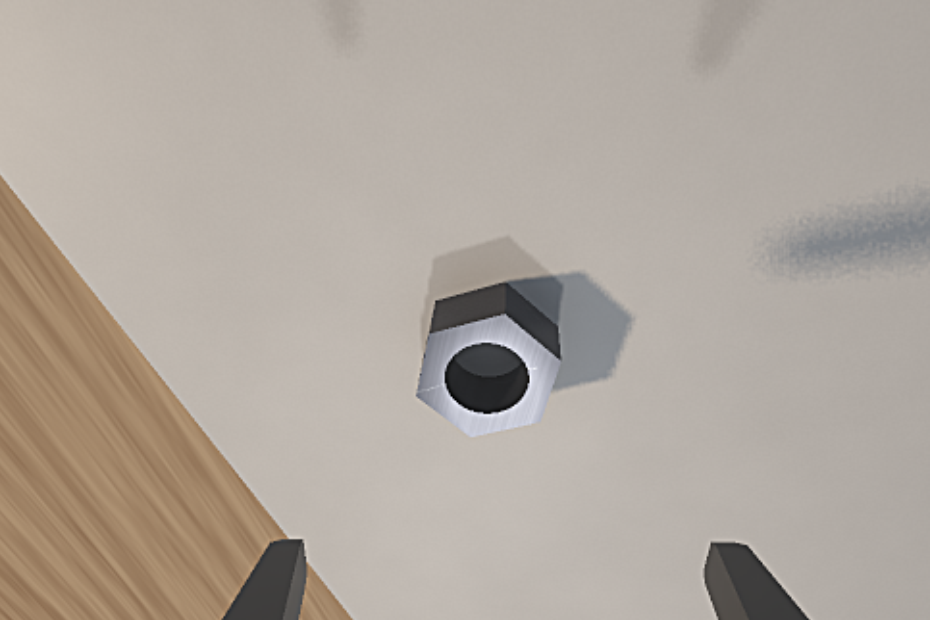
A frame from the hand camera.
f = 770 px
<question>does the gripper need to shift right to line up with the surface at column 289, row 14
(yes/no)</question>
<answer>No.</answer>
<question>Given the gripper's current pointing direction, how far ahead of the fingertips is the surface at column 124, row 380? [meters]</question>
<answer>About 0.096 m.</answer>
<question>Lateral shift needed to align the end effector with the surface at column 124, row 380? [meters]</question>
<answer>Should be 0.102 m left.</answer>
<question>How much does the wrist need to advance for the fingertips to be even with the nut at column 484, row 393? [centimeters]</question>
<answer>About 7.8 cm, forward only.</answer>
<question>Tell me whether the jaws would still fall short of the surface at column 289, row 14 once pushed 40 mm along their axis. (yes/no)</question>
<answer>Yes.</answer>
